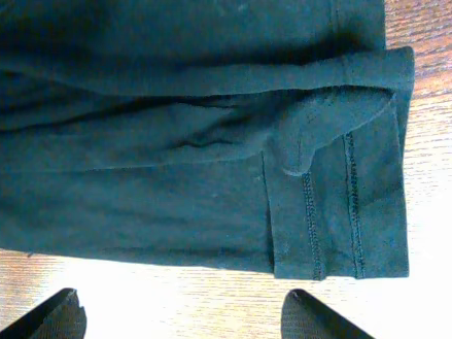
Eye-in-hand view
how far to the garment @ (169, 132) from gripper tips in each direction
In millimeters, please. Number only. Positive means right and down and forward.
[-8, -17, +120]
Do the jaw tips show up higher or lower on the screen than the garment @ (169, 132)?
lower
